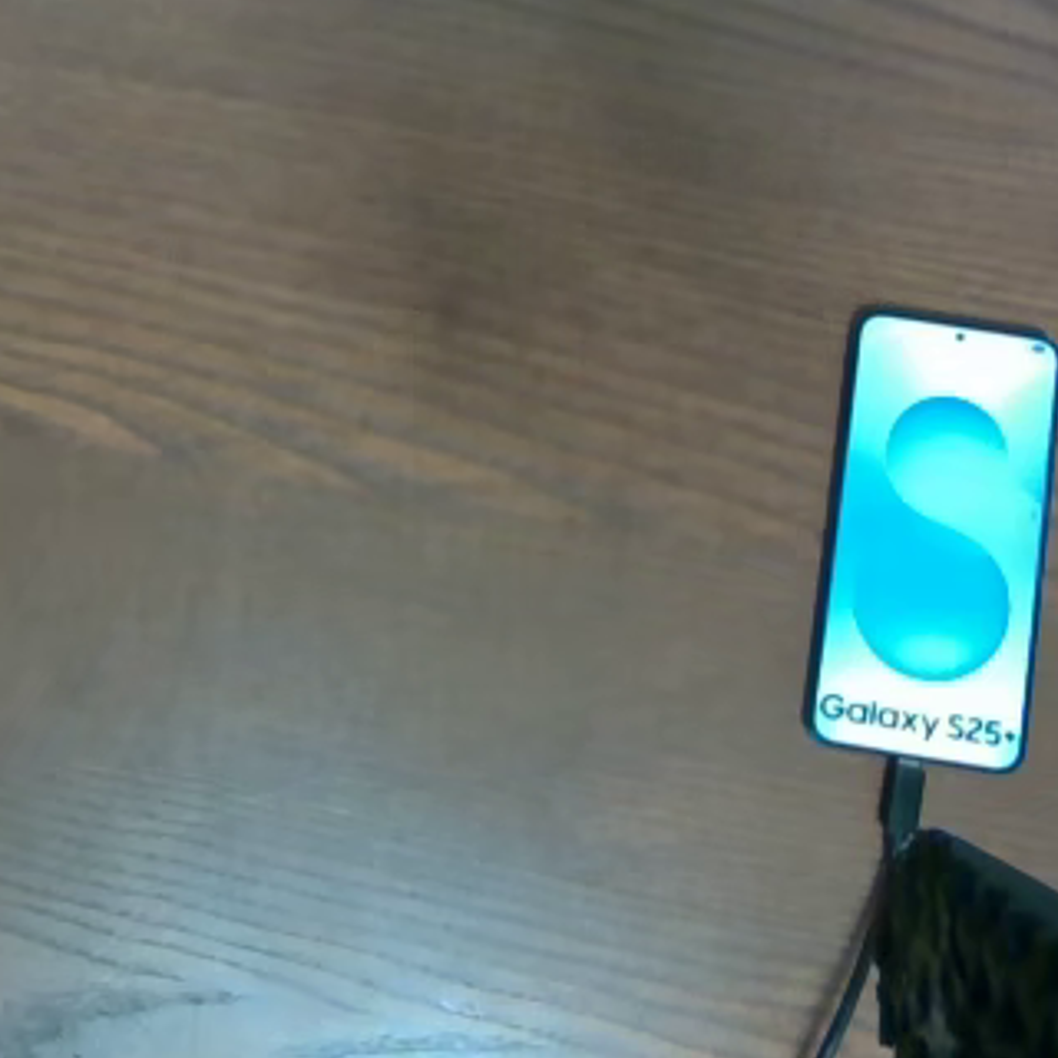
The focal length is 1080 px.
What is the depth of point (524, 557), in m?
0.39
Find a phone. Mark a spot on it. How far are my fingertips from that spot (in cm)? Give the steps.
Where the fingertips would meet: at (371, 897), depth ≈ 9.5 cm
Phone: at (927, 600), depth ≈ 37.5 cm
Forward = object depth - fingertip depth = 37.5 - 9.5 = 28.0 cm
Right of the fingertips ≈ 19.2 cm
Down from the fingertips ≈ -0.5 cm
Distance = sqrt(forward^2 + right^2 + down^2) = sqrt(28.0^2 + 19.2^2 + (-0.5)^2) = 34.0 cm
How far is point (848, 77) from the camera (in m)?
0.41
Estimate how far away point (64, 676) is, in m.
0.38
